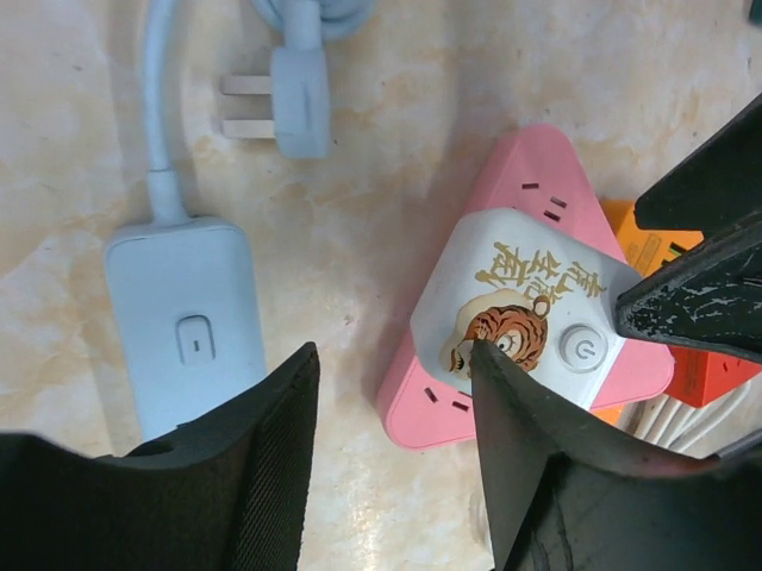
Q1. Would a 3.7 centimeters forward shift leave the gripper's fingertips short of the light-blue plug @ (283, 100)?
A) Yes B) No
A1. A) Yes

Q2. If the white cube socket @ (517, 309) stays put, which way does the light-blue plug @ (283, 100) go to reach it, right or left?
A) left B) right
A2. B) right

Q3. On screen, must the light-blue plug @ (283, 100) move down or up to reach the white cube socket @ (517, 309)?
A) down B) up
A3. A) down

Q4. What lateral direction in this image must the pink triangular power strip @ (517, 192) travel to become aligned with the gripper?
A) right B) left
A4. B) left

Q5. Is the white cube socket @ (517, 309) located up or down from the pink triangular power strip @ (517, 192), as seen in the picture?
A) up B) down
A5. B) down

